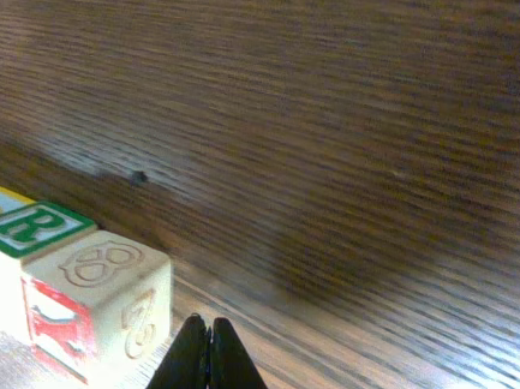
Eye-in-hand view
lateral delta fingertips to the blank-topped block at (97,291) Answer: It's 2.7 cm to the left.
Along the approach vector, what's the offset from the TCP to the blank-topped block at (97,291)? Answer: Looks like 0.6 cm.
